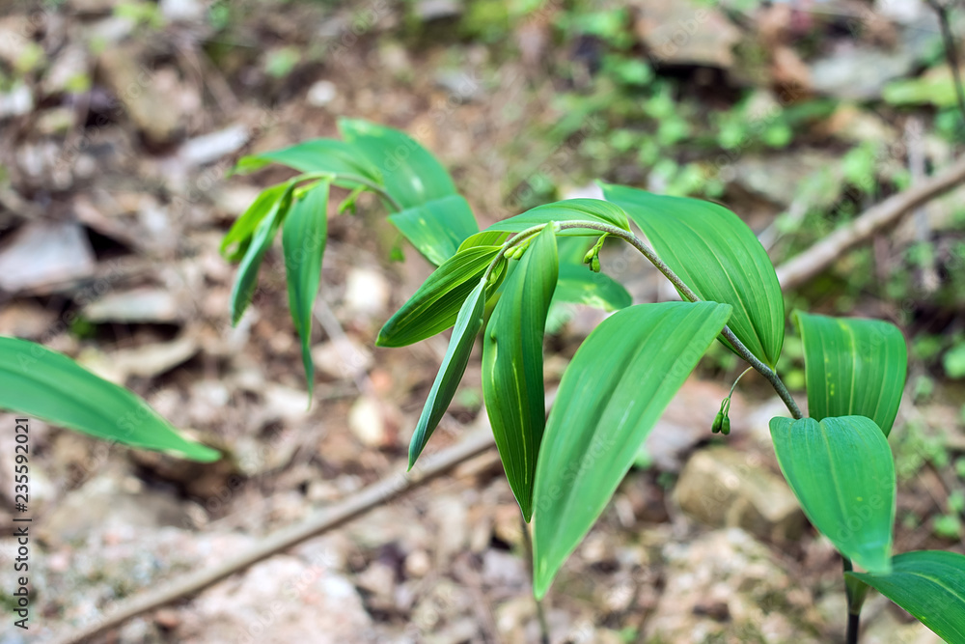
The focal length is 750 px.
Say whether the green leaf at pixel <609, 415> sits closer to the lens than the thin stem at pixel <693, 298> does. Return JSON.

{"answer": true}

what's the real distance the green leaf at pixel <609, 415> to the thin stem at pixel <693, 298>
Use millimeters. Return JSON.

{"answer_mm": 71}

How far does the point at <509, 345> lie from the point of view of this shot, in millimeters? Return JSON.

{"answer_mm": 240}

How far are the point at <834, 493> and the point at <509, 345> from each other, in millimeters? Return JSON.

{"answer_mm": 106}

